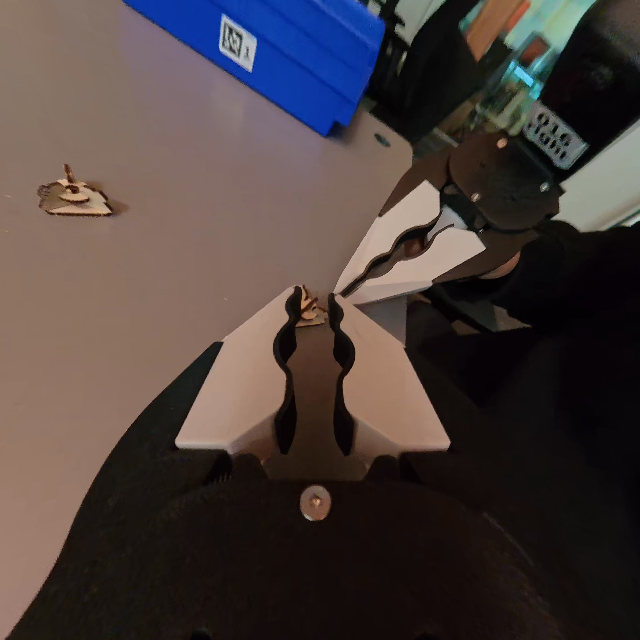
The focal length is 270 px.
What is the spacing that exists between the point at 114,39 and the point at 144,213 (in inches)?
9.05

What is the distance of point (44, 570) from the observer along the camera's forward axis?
0.094m

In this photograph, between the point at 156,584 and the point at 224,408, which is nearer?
the point at 156,584

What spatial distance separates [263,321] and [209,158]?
20.9 centimetres

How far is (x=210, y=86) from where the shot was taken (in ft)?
0.975

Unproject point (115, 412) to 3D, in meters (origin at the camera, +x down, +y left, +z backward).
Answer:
(0.043, 0.095, -0.124)

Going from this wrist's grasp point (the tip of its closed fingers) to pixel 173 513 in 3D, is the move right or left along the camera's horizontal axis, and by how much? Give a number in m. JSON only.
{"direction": "left", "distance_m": 0.026}

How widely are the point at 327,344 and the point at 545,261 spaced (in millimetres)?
243

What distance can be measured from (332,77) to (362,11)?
20.1 cm

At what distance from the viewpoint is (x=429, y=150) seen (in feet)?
9.951

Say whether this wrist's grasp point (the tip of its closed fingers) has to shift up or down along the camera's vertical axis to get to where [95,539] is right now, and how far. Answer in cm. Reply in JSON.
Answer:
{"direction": "down", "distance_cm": 5.4}

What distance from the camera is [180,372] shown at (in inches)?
5.69

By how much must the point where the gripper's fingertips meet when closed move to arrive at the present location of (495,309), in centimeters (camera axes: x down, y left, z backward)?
(-0.4, -32.6, -34.6)

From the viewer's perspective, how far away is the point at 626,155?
2.033 meters

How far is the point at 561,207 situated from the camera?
244.8 cm

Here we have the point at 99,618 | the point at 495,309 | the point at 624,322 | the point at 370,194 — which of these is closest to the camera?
the point at 99,618

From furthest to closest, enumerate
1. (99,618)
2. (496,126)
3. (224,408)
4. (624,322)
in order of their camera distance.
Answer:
(496,126) > (624,322) > (224,408) > (99,618)

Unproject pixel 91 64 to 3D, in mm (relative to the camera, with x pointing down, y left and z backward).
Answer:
(-219, 195, -229)

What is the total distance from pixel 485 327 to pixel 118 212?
483 mm

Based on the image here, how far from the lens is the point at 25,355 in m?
0.120

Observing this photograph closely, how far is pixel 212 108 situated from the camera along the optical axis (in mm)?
278

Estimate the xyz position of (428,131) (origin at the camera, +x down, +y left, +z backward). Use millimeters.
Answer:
(-1389, -801, -1976)

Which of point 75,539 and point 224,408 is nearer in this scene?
point 75,539

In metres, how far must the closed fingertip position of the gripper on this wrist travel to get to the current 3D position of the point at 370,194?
0.247

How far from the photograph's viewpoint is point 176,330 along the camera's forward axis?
15.4cm

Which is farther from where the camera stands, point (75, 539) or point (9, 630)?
point (9, 630)

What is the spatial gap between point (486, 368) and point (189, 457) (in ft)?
0.838
